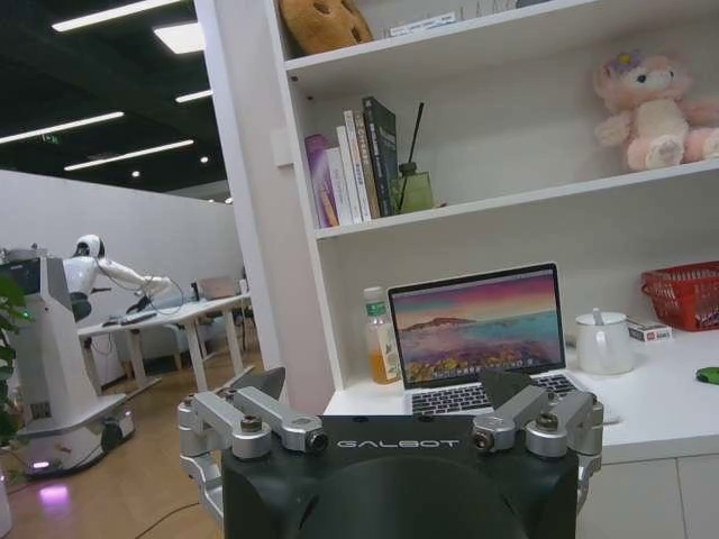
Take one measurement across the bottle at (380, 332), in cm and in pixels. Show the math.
Physical span ≈ 20.1 cm
Opposite edges: (375, 288), (386, 383)
Apparent span = √((386 − 375)² + (383 − 288)²) = 96 px
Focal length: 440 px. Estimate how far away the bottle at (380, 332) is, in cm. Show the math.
Depth = focal length × physical span ÷ apparent span = 440 × 20.1 ÷ 96 = 92.1 cm
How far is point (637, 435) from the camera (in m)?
0.572
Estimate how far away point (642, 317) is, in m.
1.074
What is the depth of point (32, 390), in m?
2.596
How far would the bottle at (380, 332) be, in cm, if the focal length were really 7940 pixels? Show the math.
Depth = focal length × physical span ÷ apparent span = 7940 × 20.1 ÷ 96 = 1662.4 cm
